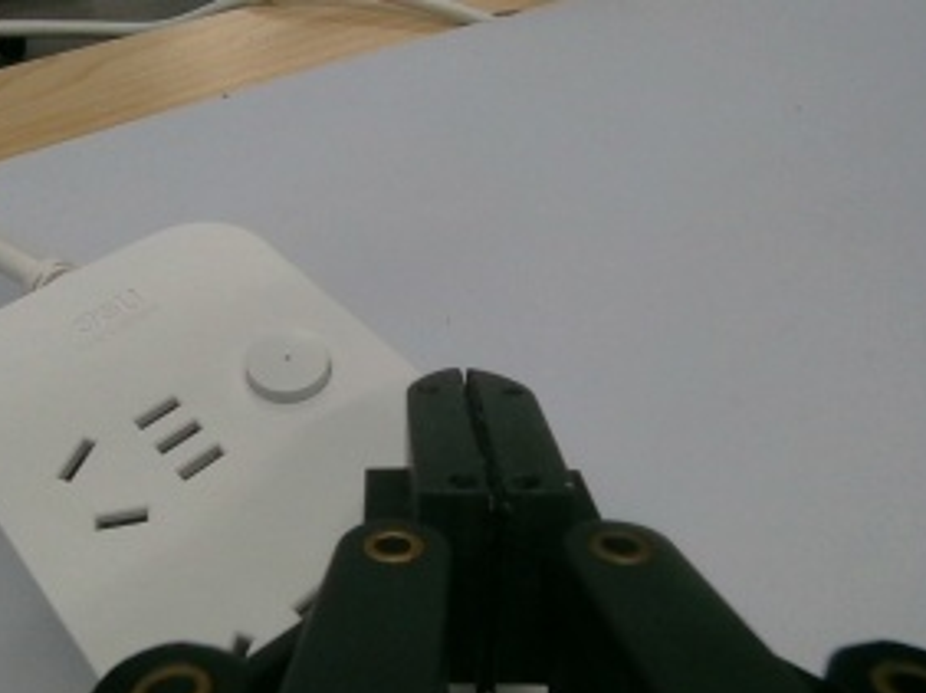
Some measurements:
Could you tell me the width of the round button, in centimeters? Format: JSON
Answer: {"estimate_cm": 1.4}
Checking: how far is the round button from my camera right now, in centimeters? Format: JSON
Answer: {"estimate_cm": 12.1}
